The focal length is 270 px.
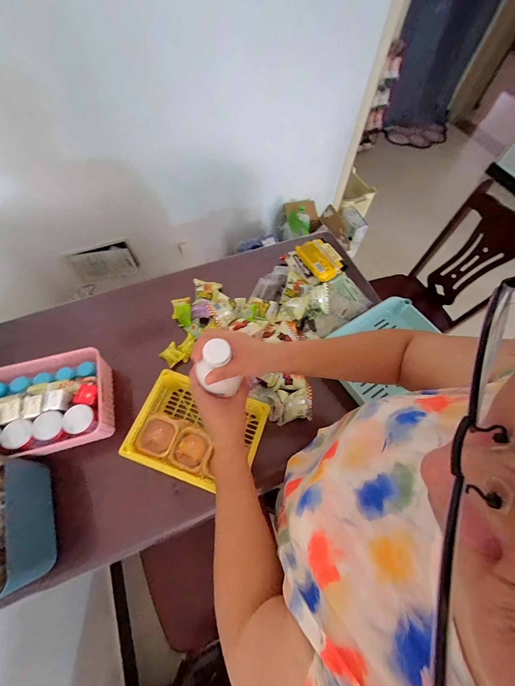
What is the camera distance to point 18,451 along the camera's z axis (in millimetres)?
595

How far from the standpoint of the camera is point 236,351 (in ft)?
1.341

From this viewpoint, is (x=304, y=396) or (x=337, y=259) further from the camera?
(x=337, y=259)

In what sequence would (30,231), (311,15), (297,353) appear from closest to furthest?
(297,353), (311,15), (30,231)

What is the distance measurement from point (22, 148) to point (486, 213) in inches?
69.00

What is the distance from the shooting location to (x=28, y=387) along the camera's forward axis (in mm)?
685

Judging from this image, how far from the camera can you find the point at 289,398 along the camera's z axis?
0.742 metres

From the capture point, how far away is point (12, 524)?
0.564 metres

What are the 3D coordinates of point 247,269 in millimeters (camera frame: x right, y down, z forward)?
(-36, -272, 1004)

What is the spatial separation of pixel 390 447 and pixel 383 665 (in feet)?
0.547

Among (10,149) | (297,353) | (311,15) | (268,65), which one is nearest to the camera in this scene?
(297,353)

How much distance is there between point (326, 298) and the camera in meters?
0.846

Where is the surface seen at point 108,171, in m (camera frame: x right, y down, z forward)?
(-0.651, -0.750, 1.189)

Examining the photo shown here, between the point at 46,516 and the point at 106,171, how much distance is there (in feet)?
4.235

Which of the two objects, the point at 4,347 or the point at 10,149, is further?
the point at 10,149

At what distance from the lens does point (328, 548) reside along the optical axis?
255 mm

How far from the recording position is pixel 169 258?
1544mm

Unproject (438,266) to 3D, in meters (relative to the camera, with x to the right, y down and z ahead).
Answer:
(0.795, -0.335, 1.189)

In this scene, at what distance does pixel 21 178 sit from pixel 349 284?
1.338 meters

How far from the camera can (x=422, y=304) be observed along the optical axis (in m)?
1.286

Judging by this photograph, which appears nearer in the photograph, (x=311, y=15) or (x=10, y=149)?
(x=311, y=15)

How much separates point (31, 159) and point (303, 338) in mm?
1269

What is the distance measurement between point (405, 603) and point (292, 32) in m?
1.129
